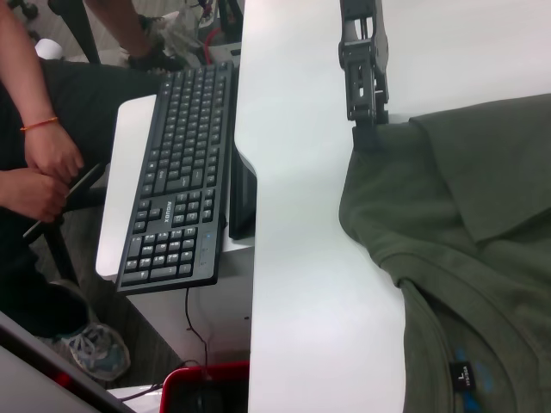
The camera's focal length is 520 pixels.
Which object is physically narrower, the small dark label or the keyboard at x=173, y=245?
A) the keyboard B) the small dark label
B) the small dark label
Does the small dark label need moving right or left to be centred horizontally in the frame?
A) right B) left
B) left
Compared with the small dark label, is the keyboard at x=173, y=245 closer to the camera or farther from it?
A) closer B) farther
B) farther
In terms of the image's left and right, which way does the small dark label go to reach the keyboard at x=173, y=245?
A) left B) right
A) left
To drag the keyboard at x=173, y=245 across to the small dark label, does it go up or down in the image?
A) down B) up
A) down
